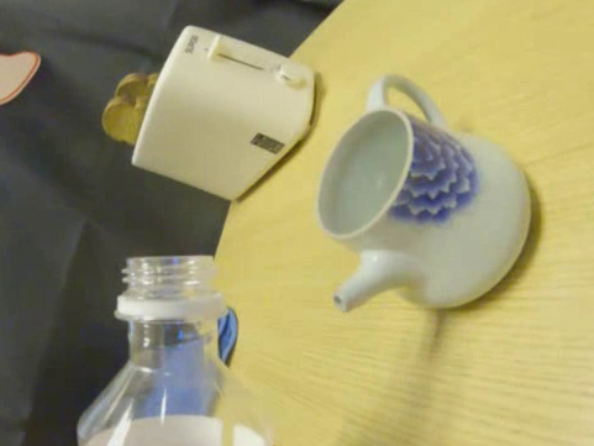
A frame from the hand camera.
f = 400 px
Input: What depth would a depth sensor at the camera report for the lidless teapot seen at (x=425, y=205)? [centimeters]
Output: 12.7 cm
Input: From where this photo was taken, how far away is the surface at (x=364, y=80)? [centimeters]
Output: 32.2 cm
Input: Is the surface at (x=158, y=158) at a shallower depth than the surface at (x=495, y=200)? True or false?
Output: False
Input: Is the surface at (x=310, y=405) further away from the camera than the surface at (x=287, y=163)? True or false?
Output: False
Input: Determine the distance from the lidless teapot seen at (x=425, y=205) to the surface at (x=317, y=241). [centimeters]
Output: 19.4 cm
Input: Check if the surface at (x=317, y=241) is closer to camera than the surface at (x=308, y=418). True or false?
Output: False
